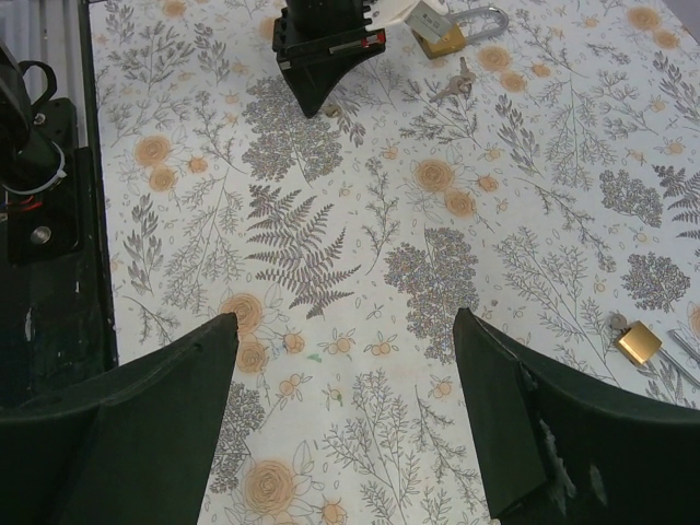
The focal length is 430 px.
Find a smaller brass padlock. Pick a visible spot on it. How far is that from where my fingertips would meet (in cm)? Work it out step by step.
Where the fingertips would meet: pixel (346, 322), depth ≈ 14.9 cm
Smaller brass padlock: pixel (638, 343), depth ≈ 36.3 cm
Forward = object depth - fingertip depth = 36.3 - 14.9 = 21.4 cm
Right of the fingertips ≈ 24.7 cm
Down from the fingertips ≈ 4.6 cm
Total distance = √(forward² + right² + down²) = √(21.4² + 24.7² + 4.6²) = 33.0 cm
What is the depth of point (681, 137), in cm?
45.7
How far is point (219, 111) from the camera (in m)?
0.481
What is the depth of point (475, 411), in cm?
12.5
